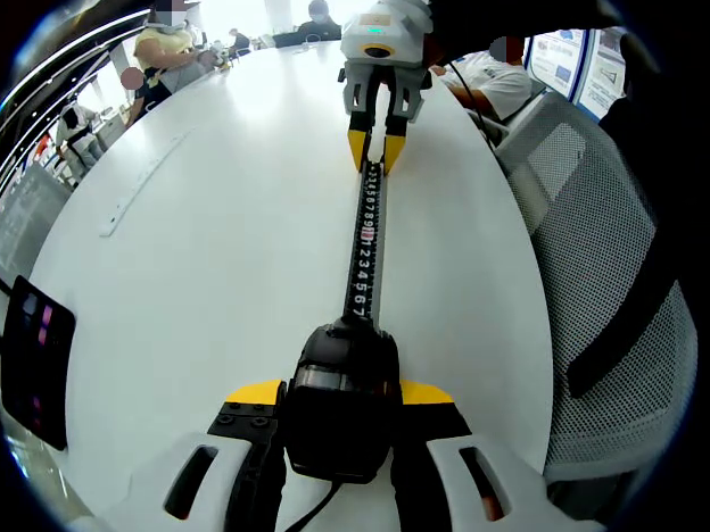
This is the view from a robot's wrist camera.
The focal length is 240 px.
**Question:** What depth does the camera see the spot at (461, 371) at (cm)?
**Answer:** 16.6 centimetres.

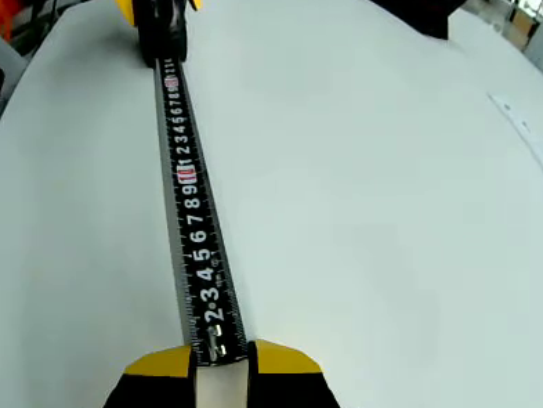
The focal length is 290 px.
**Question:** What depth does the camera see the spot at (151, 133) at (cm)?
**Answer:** 19.1 centimetres.

